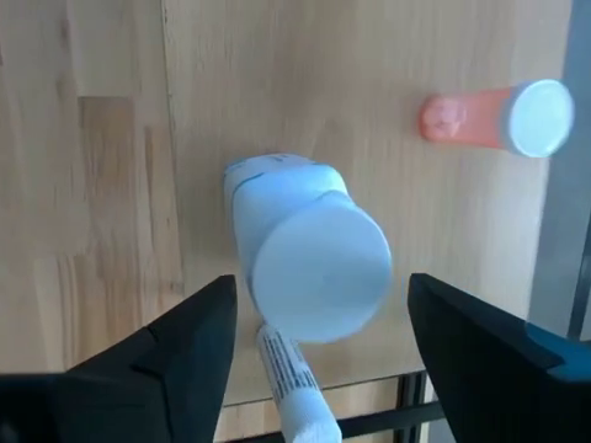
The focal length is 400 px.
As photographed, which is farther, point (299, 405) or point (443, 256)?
point (443, 256)

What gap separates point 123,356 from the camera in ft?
0.206

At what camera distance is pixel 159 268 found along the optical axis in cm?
33.0

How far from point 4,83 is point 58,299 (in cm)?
16.4

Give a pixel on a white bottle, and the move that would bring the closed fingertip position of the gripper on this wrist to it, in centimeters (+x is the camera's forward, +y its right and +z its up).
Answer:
[308,266], offset (-0.8, -0.6, 0.8)

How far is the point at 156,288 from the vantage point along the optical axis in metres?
0.333

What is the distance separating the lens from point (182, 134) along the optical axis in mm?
167

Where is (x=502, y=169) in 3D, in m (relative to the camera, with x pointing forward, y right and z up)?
(0.212, 0.110, 0.028)

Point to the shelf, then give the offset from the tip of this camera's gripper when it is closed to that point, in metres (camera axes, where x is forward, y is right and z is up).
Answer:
[74,185], offset (0.188, -0.176, 0.046)

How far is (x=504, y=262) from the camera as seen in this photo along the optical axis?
22.6 centimetres

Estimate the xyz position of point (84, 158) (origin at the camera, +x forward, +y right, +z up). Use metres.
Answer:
(0.294, -0.157, 0.047)

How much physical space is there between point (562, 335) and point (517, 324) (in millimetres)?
2011

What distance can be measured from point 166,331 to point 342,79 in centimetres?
14.4

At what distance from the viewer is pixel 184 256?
180 mm

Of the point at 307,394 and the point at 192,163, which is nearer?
the point at 307,394

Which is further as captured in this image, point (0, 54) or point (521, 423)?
point (0, 54)

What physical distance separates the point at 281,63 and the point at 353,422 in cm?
16.5

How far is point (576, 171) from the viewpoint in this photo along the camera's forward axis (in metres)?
1.500

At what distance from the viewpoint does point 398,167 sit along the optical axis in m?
0.196
